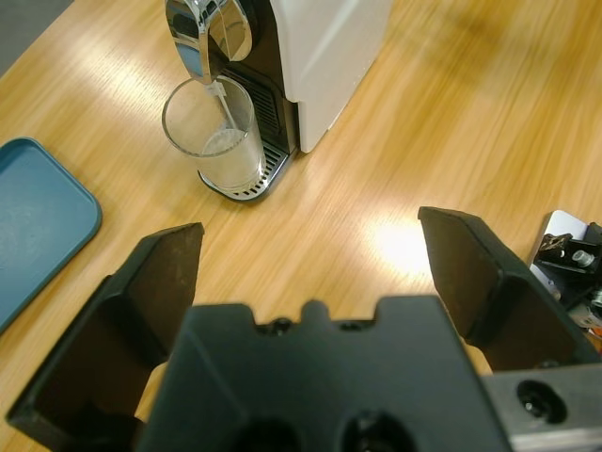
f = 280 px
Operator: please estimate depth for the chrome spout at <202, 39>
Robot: 16.2 cm.
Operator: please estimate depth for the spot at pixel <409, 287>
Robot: 30.0 cm.
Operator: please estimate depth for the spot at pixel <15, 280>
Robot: 29.5 cm.
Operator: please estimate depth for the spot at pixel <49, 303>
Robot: 29.2 cm.
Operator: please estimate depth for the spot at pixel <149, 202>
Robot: 31.7 cm.
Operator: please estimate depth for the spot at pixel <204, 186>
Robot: 32.1 cm.
